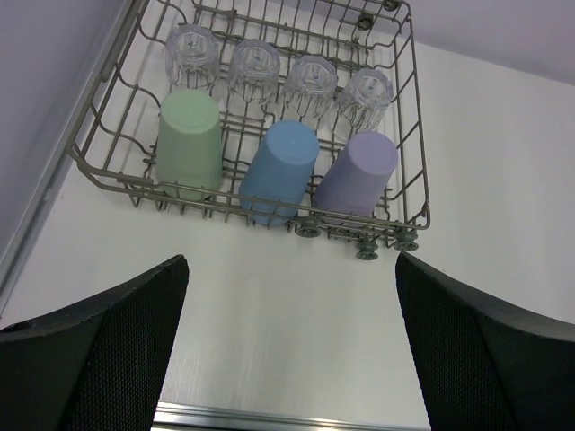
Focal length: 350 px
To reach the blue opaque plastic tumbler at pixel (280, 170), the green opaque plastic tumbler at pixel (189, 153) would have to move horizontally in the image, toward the right.
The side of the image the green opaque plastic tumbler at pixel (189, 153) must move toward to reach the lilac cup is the right.
